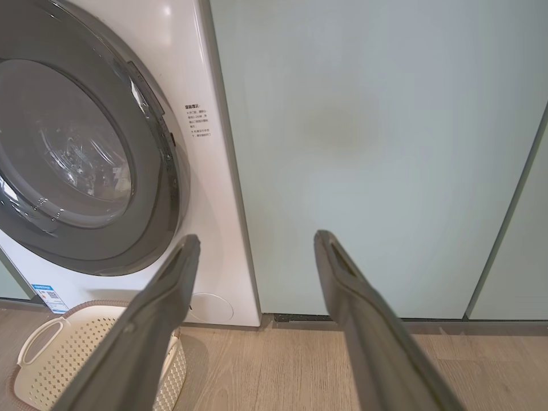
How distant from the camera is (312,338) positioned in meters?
0.662

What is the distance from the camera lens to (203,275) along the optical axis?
0.580 metres

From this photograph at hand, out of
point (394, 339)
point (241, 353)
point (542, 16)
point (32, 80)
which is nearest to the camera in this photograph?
point (394, 339)

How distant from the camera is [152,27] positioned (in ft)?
1.108

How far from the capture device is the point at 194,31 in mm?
337

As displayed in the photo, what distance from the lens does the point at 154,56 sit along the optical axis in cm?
35.8

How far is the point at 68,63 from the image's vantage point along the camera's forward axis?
362 mm

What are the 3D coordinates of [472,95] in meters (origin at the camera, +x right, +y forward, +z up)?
(0.252, 0.360, 0.140)

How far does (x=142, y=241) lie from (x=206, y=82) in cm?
29.8

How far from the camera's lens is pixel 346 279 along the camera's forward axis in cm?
8.3

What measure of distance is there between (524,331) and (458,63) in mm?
643

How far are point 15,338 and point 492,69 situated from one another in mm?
1205

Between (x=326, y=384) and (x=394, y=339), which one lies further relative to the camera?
(x=326, y=384)

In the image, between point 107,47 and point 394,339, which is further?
point 107,47

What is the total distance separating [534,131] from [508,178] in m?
0.072

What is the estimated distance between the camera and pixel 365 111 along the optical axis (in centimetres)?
38.0

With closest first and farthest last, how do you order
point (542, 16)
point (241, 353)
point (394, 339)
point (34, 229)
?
point (394, 339)
point (542, 16)
point (34, 229)
point (241, 353)

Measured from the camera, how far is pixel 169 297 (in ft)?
0.255

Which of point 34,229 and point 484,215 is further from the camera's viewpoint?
point 34,229

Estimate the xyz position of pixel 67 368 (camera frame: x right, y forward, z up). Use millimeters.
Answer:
(-453, 572, -358)

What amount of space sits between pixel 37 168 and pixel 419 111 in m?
0.680

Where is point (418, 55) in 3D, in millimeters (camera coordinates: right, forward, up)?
(174, 341, 181)

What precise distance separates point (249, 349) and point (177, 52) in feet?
2.001
